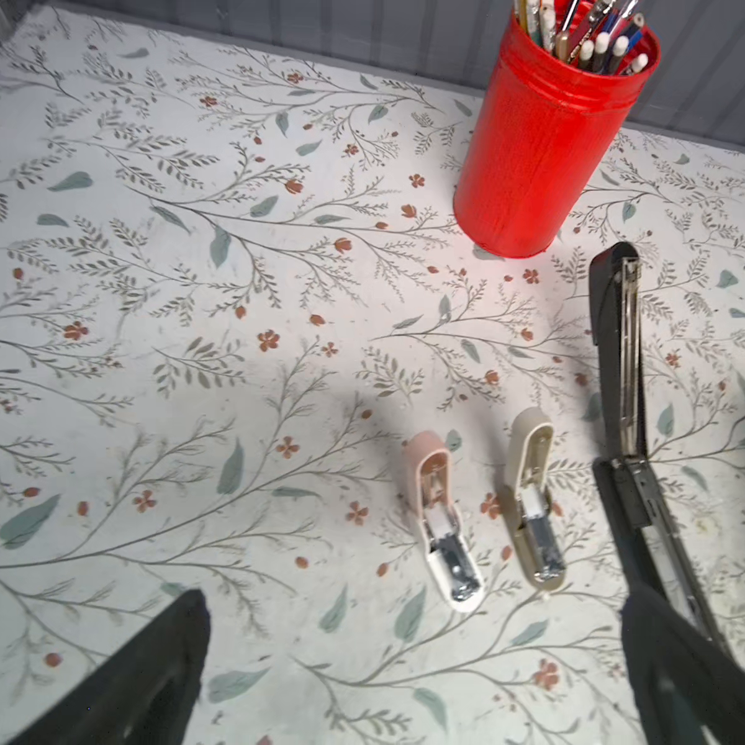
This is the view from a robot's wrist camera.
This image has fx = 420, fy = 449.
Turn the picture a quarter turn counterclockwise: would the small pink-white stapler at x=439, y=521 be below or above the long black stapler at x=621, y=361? below
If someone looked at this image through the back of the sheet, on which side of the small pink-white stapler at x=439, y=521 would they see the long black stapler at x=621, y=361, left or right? left
